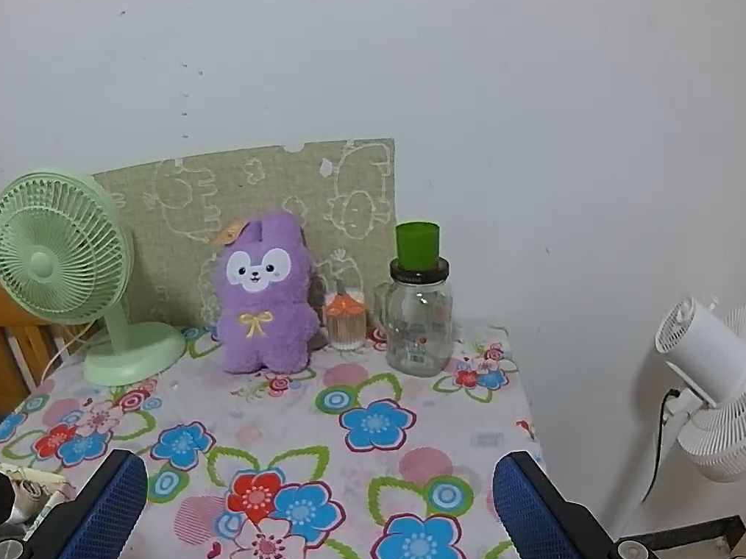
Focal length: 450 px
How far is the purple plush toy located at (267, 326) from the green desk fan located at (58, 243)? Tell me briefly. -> About 288 mm apart.
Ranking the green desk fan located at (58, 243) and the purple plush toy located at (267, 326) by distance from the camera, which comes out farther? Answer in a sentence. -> My answer is the purple plush toy.
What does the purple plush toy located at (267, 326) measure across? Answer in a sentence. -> I'd estimate 122 mm.
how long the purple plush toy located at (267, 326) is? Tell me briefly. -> About 220 mm, I think.
